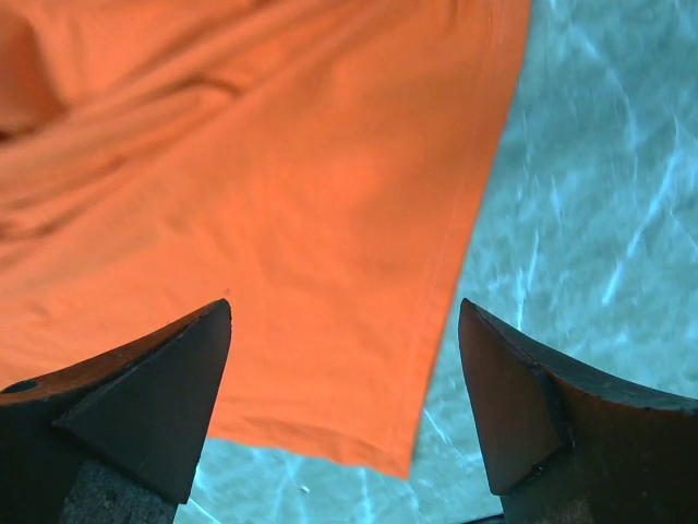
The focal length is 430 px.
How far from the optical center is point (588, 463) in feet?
0.210

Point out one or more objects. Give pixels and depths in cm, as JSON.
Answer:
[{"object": "orange shirt", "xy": [273, 218], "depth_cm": 23.0}]

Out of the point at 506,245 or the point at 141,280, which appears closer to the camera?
the point at 506,245

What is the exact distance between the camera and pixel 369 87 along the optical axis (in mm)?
199

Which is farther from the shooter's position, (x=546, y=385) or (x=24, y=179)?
(x=24, y=179)

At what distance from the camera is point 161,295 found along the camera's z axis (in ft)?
0.843

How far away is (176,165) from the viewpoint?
0.223 m

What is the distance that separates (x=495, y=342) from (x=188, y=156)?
18.2 centimetres

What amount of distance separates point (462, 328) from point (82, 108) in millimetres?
215

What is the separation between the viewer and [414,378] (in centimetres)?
26.2

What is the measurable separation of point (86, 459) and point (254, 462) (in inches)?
10.33

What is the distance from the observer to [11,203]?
0.796ft

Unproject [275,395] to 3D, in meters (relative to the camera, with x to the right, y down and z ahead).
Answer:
(-0.054, 0.089, 0.280)

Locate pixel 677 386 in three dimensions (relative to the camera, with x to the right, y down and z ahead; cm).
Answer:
(18.5, 7.4, 24.5)

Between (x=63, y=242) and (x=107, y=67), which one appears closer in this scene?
(x=107, y=67)

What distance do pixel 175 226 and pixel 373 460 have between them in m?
0.201

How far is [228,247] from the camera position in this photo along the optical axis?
0.786 feet

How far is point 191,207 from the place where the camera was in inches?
9.14
